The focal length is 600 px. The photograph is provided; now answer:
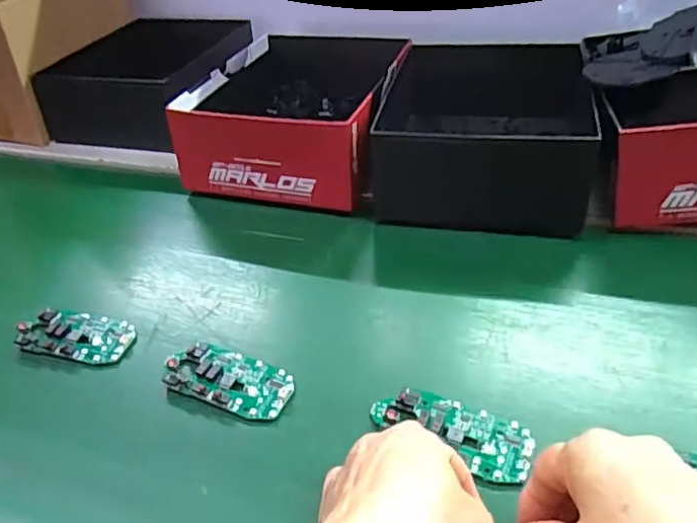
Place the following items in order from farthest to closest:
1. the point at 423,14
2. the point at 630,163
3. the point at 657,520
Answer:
1. the point at 423,14
2. the point at 630,163
3. the point at 657,520

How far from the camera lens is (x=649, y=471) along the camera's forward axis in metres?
0.241

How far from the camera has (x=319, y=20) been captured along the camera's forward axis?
0.825 metres

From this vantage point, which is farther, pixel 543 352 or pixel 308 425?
pixel 543 352

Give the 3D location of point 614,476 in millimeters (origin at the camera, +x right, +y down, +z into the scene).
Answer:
(101, 82, 235)

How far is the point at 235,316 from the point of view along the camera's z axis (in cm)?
47.0

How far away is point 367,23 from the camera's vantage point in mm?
822

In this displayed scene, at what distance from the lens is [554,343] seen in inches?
17.04

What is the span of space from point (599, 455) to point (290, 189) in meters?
0.381

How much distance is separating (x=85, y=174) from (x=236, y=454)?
0.470 metres

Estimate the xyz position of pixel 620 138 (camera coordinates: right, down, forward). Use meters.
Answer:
(0.209, -0.095, 0.477)

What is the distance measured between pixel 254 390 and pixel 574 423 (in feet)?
0.671

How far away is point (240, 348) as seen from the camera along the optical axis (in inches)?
17.27

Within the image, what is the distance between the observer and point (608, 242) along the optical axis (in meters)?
0.528

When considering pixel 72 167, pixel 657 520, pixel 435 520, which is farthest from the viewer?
pixel 72 167

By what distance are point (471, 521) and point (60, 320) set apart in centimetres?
35.7

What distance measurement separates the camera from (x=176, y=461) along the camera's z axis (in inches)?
14.73

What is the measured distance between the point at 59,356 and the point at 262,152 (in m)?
0.249

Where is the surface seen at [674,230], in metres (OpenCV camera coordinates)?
(0.270, -0.026, 0.516)

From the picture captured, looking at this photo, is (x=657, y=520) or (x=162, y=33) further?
(x=162, y=33)

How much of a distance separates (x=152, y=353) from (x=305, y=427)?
0.136 m

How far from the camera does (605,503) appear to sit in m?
0.230

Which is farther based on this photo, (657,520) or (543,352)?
(543,352)
